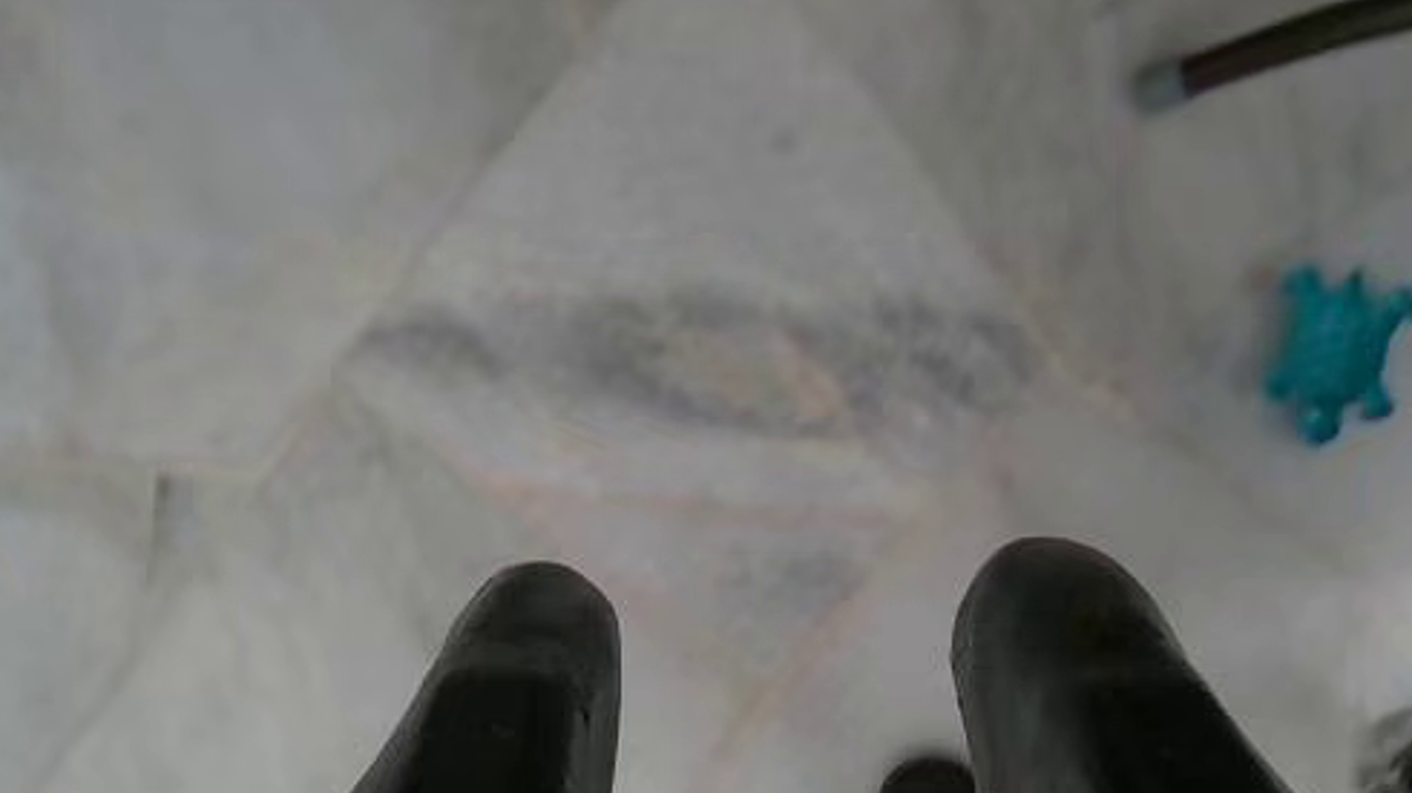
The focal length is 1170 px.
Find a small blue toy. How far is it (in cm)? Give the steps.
Position in the image: (1341, 326)
Endpoints: (1330, 440), (1357, 270)
Apparent size = √((1357 - 1330)² + (440 - 270)²) = 172 px
Physical size ≈ 8.8 cm
Distance = focal length × physical size / apparent size = 1170 × 8.8 / 172 = 59.9 cm
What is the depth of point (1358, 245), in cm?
61.3
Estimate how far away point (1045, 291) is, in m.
0.632
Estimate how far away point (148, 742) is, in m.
0.686
